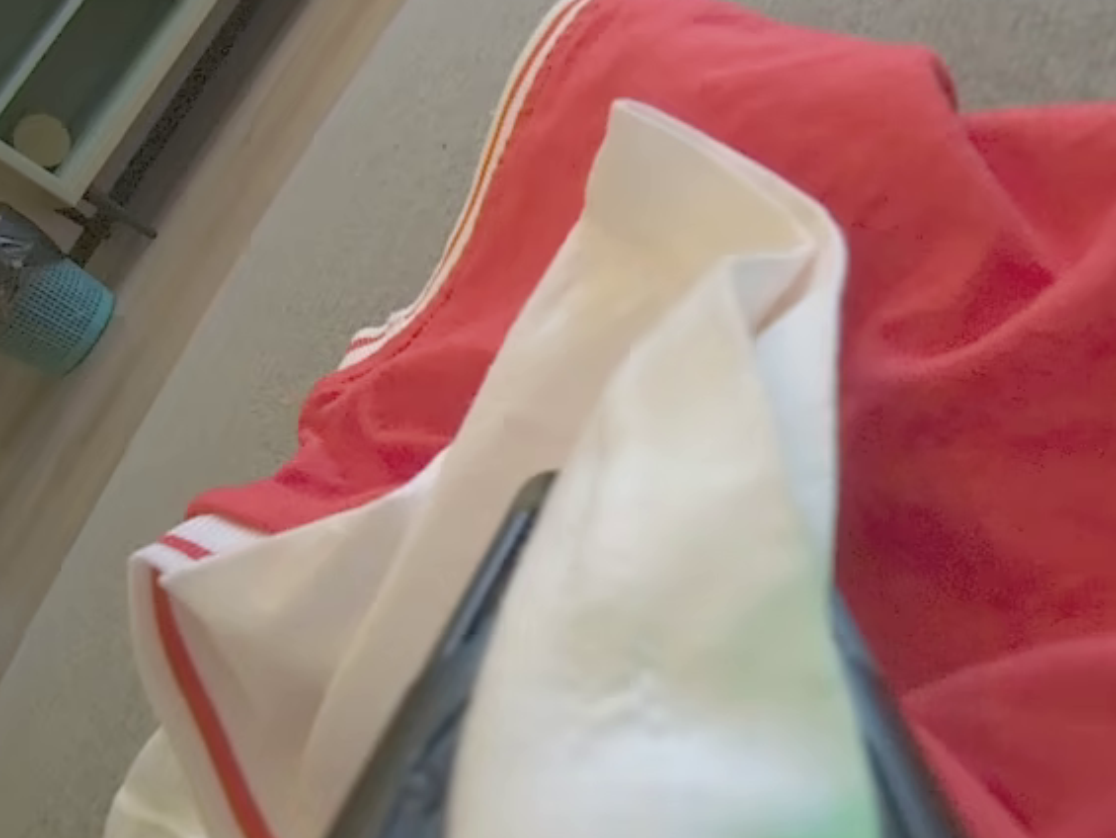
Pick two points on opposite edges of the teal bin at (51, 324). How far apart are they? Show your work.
Actual span ≈ 19.2 cm
Opposite edges: (27, 362), (86, 270)
Apparent span = sqrt((86 - 27)^2 + (362 - 270)^2) = 109 px
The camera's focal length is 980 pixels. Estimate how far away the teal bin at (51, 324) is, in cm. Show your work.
Depth = focal length * actual span / apparent span = 980 * 19.2 / 109 = 172.6 cm
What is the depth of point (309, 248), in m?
0.335
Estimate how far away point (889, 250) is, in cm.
13.7
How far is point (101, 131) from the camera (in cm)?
186.8
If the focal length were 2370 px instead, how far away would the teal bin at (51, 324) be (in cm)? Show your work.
Depth = focal length * actual span / apparent span = 2370 * 19.2 / 109 = 417.5 cm
